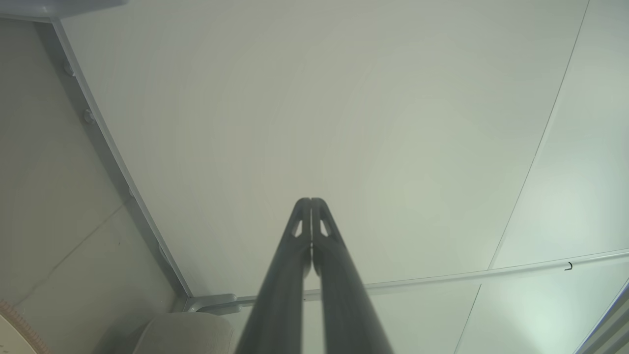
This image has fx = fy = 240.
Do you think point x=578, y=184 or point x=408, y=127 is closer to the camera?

point x=408, y=127

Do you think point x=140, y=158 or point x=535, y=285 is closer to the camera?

point x=140, y=158

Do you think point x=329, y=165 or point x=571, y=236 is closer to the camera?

point x=329, y=165

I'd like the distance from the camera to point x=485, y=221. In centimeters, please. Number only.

78.3

